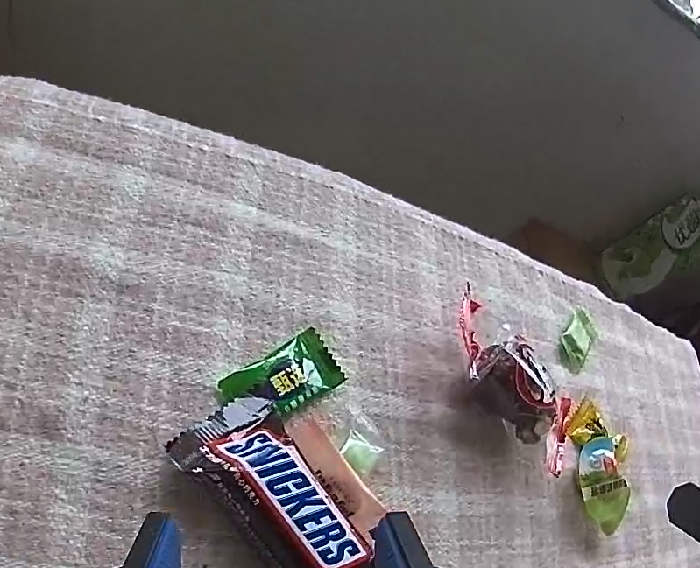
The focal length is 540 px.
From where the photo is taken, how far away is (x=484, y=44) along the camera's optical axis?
0.60 meters

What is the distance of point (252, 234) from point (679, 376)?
15.24 inches

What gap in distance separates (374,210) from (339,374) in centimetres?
10.1

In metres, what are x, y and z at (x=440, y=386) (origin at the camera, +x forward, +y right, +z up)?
(0.239, 0.041, -0.045)

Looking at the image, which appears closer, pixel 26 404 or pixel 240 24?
pixel 26 404

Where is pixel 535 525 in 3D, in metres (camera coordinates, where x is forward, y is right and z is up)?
(0.231, 0.094, -0.112)

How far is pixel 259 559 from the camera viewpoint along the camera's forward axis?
0.515 feet

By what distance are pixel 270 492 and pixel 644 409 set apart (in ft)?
1.01

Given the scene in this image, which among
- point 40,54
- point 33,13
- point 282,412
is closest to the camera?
point 282,412

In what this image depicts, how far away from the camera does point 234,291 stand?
8.08 inches

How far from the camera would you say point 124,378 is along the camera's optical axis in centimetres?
16.5

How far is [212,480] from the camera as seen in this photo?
0.15 m

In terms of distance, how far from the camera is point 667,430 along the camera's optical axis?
1.153 ft

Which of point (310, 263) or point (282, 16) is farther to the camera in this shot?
point (282, 16)

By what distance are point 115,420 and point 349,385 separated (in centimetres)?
9.3

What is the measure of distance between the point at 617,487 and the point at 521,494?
6.4cm

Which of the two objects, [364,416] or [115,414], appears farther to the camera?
[364,416]

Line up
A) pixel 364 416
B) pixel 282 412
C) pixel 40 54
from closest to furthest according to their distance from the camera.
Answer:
1. pixel 282 412
2. pixel 364 416
3. pixel 40 54

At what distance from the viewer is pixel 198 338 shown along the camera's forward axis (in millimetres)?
187

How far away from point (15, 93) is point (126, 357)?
0.453ft

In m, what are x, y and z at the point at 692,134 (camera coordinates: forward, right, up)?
(0.695, 0.532, 0.256)

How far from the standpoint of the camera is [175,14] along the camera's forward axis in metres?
0.54

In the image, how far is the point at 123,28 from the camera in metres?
0.54
